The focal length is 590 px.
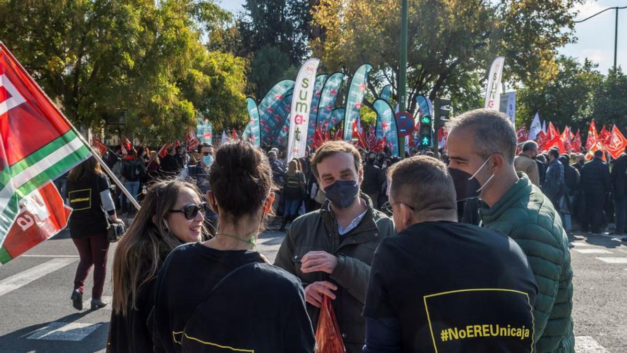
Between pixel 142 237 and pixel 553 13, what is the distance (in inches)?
1023

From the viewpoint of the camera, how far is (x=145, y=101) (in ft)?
55.7

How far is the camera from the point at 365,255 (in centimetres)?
300

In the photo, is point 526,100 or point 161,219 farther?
point 526,100

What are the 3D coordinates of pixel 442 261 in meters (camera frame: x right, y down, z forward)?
(0.41, 0.27, 1.85)

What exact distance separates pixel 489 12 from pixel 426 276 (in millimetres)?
25137

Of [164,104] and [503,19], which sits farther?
[503,19]

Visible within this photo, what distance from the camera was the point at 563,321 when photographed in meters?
2.36

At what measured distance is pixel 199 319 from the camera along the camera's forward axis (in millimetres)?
1896

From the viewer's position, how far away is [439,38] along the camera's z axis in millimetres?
24688

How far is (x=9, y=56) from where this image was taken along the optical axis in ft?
12.4

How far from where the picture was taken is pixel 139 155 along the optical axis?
17.1 metres

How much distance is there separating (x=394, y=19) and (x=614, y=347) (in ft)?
70.1

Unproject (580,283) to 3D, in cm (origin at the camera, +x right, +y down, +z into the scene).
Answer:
(368, 147, 813)

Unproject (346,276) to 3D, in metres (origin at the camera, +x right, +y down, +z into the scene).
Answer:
(0.16, 0.47, 2.78)

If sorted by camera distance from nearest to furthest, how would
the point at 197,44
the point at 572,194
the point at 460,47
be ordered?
the point at 572,194 → the point at 197,44 → the point at 460,47

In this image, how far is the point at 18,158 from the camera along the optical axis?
12.1ft

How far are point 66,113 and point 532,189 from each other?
15673mm

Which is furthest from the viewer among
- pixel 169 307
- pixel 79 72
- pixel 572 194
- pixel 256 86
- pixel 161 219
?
pixel 256 86

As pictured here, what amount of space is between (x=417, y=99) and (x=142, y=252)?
22.7 metres

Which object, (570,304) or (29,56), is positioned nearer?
(570,304)

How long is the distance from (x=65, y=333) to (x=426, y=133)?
486 inches

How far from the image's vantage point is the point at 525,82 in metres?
27.0
